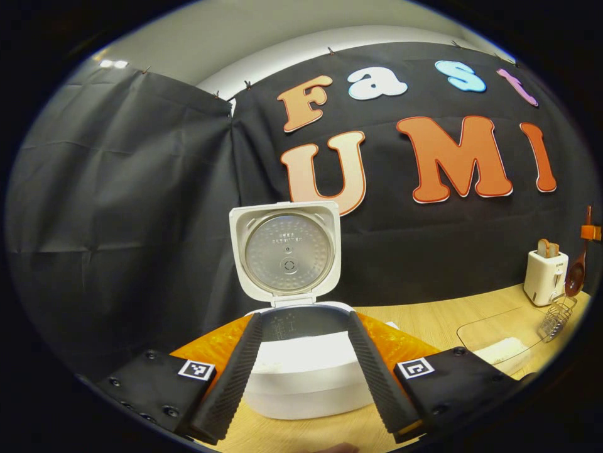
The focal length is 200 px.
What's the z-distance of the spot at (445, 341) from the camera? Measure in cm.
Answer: 33.3 cm
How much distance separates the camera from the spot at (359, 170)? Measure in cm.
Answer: 58.7 cm
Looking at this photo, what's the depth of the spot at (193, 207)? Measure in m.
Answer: 0.741 m
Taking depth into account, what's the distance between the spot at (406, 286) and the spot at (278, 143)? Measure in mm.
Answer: 824 mm
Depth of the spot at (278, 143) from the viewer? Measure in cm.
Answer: 81.5 cm
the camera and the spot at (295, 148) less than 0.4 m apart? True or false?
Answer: False
